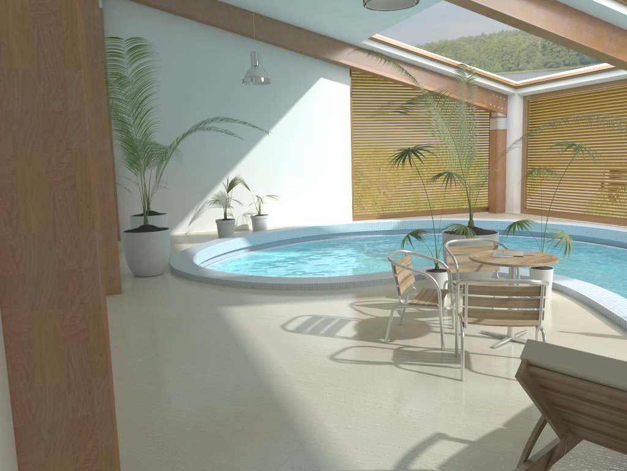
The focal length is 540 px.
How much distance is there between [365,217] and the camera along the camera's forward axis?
44.9ft

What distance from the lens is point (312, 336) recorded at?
15.9 feet

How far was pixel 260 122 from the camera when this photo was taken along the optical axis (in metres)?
12.3

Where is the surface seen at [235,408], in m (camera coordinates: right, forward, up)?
(-0.50, 3.49, -1.11)

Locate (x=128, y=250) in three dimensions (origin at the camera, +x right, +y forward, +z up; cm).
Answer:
(-255, 748, -21)

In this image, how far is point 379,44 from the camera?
12.4 meters

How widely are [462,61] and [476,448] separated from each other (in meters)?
18.2

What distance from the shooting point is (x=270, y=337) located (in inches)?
191

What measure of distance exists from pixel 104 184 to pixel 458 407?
4849 millimetres

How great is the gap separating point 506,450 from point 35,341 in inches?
94.0

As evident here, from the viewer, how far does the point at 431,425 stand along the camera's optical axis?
3.19 m

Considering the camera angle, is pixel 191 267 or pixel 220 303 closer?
pixel 220 303

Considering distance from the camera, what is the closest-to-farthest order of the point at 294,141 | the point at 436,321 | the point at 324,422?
the point at 324,422 → the point at 436,321 → the point at 294,141

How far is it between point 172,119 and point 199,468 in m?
9.90

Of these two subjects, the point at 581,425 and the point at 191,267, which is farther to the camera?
the point at 191,267

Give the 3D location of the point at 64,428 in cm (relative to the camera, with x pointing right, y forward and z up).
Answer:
(-83, 182, -65)

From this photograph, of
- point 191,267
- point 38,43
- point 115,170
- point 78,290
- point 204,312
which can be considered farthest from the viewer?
point 115,170

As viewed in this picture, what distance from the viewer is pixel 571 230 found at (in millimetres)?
11184

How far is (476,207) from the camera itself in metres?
15.2

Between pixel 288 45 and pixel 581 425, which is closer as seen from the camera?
pixel 581 425

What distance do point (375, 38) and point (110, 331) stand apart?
30.9 ft

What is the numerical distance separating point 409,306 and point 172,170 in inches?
335

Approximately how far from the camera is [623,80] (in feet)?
36.4
